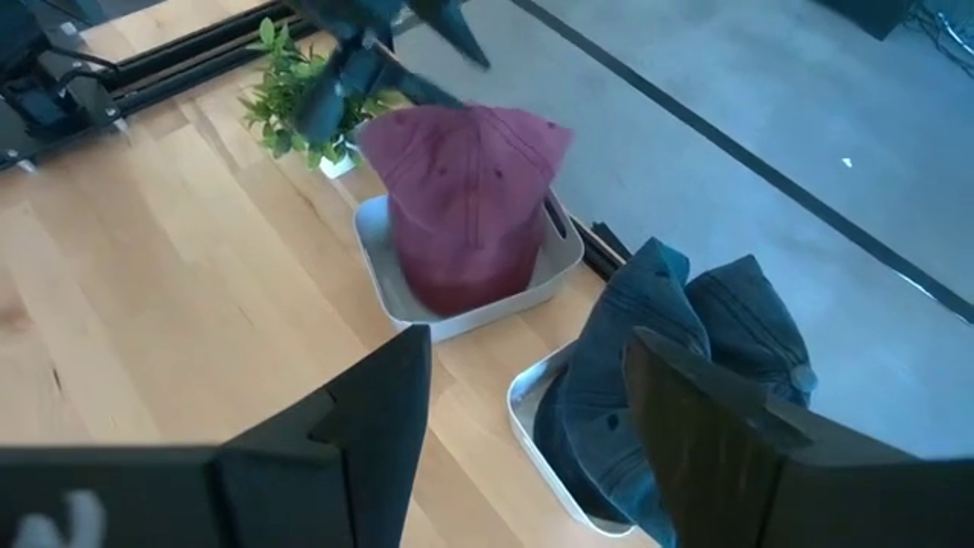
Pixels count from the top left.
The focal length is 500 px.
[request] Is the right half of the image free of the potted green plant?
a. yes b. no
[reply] a. yes
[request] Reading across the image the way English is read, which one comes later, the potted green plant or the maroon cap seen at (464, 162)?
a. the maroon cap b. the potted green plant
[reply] a. the maroon cap
